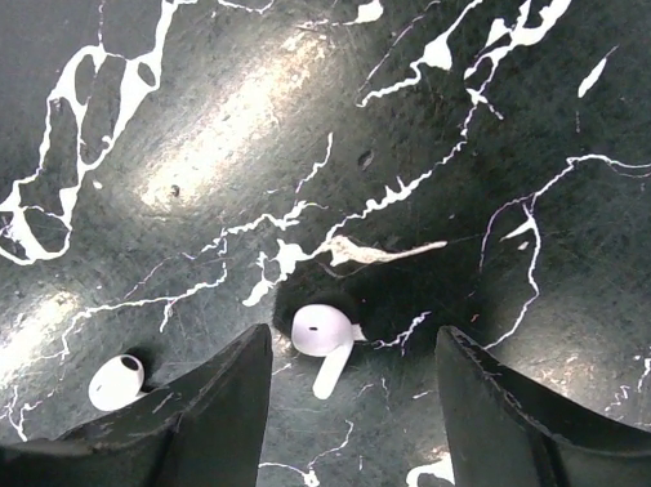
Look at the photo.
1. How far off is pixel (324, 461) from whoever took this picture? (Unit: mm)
167 mm
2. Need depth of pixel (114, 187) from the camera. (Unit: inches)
6.3 in
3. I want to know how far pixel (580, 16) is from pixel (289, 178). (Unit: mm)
86 mm
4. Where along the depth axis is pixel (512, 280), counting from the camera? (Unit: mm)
141 mm
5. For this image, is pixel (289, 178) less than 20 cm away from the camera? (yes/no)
yes
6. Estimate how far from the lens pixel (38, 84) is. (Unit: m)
0.157 m
